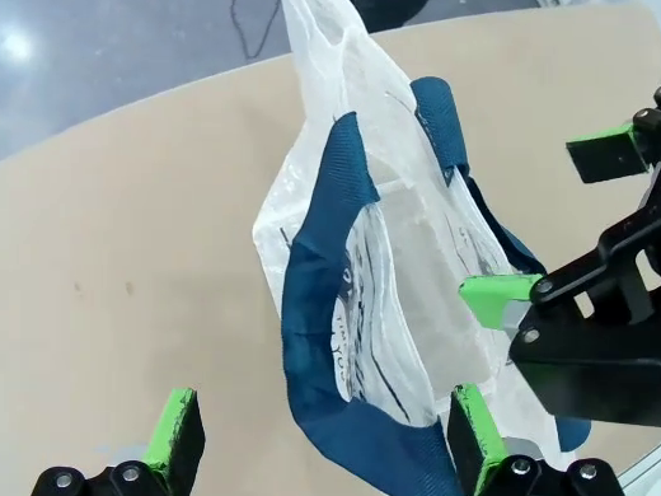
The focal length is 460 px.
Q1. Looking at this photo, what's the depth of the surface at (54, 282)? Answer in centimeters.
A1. Roughly 41.9 centimeters

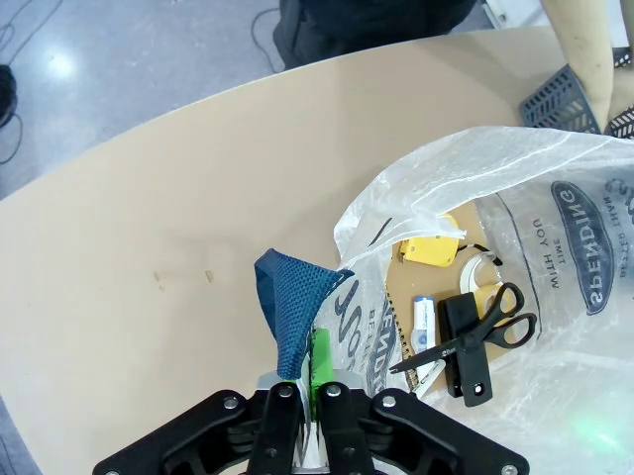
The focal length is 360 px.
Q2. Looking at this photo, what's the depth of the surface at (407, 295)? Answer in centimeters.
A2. Roughly 33.0 centimeters

